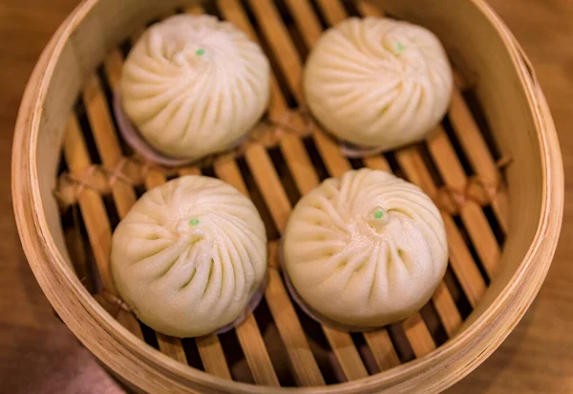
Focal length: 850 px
Question: Where along the depth axis is the bamboo slat @ x=95, y=217, counting from the camera (centimetres)? A rough figure will do.
Answer: about 33 cm

Question: How far away does the steamed bun @ x=365, y=249 sit from the point where this was shot (centimetres)? A rough figure will do.
Answer: about 31 cm

Question: depth from camera for the spot at pixel x=237, y=275
Answer in centimetres. A rough figure will do.
Answer: about 31 cm

Question: Work out how far the spot at pixel x=392, y=88 is from the camera's viewpoint. Answer in centimetres. A rough figure will do.
Answer: about 33 cm

Question: Estimate the distance that separates the bamboo slat @ x=95, y=217 and the steamed bun @ x=365, y=249. Answer in centimetres. A rough figure will do.
Answer: about 11 cm

Question: Could you work out the distance between the spot at pixel x=556, y=290 and the spot at pixel x=237, y=275 (centimetres)? A rough figure will do.
Answer: about 13 cm

Question: How far off is the spot at pixel x=431, y=240 from whoever took this picture (centimetres)? A rough figure will do.
Answer: about 31 cm

